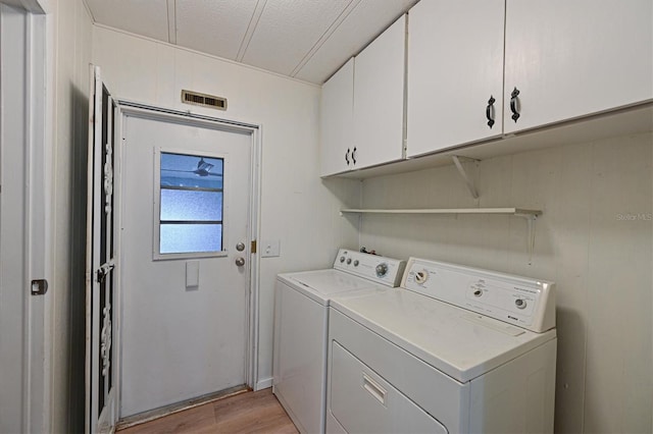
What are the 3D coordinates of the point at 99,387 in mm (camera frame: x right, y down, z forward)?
(-1143, 861, 1426)

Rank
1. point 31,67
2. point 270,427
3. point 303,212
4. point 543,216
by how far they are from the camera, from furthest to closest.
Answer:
point 303,212
point 270,427
point 543,216
point 31,67

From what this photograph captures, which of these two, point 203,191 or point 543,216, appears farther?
point 203,191

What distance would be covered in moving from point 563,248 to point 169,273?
2.18 m

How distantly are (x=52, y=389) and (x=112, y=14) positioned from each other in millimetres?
1818

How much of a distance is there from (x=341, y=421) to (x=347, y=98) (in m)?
1.86

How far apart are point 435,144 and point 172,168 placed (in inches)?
64.2

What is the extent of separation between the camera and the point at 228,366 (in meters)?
2.08

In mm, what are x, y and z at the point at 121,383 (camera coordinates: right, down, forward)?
(-1279, 1043, 1770)

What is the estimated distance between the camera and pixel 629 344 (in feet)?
3.38

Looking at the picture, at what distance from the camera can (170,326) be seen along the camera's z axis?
1890 mm

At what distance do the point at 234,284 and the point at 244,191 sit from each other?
0.70 m

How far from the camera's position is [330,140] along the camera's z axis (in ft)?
6.98

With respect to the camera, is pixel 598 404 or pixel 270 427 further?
pixel 270 427

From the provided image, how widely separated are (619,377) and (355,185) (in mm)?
1868

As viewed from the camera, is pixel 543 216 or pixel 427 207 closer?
pixel 543 216

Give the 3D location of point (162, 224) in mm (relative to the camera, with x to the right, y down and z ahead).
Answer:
(-1077, 50, 1862)

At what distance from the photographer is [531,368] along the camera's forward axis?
1.01 metres

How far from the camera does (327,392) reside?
1451 millimetres

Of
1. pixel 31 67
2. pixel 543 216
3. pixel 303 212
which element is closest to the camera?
pixel 31 67

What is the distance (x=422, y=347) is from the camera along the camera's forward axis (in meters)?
0.95

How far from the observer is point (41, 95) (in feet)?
3.31

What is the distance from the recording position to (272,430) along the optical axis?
1730 millimetres
